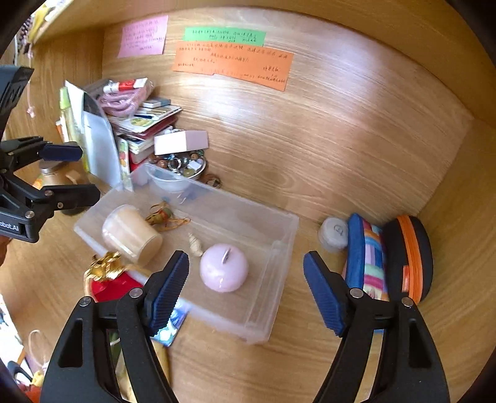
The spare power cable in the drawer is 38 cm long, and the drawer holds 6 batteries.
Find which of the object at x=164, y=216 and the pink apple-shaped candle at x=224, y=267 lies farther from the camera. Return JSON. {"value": "object at x=164, y=216"}
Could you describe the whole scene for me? A clear plastic bin with a few objects in it sits on a light wooden surface, with black gripper jaws reaching in from the bottom edge. A pile of papers and small items is on the left, and colourful zippered-looking pouches are on the right. Pink, green and orange paper notes are stuck to the wooden wall at the back.
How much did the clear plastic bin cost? I can't tell its price from a photo.
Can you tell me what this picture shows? It shows a robot gripper over a wooden surface with a clear plastic bin holding a few small items, surrounded by assorted clutter and paper notes on the curved wooden wall behind.
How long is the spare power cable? 38 cm.
